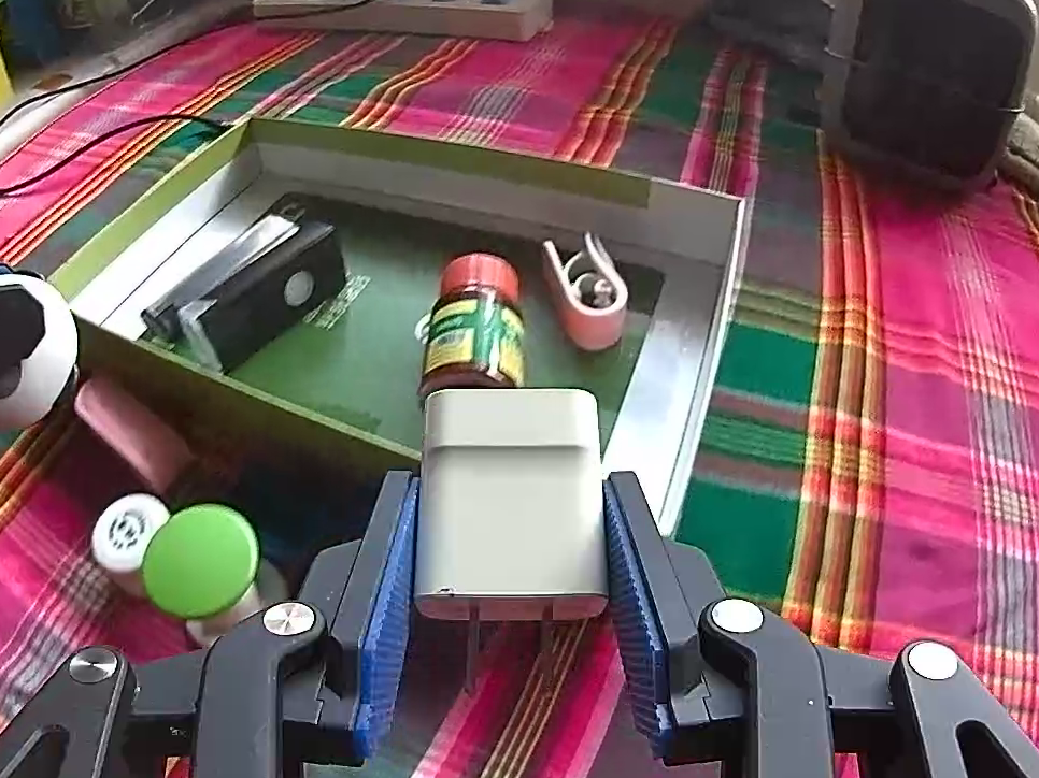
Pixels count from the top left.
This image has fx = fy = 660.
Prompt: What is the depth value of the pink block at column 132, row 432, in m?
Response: 0.187

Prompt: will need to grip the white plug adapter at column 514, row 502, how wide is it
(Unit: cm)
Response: 3.1

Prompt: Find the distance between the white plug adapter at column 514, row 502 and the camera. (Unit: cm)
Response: 10.8

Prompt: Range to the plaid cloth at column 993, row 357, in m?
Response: 0.230

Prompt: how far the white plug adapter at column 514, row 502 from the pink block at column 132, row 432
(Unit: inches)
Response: 5.7

